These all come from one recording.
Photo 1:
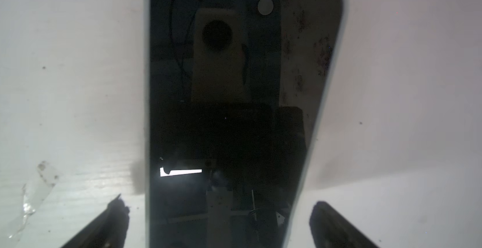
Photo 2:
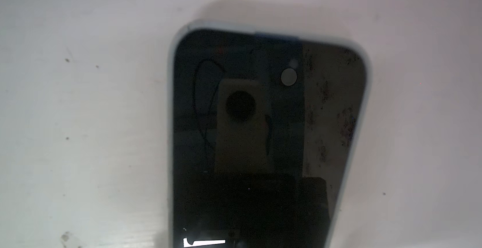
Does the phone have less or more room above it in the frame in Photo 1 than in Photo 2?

less

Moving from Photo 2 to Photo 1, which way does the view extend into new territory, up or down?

down

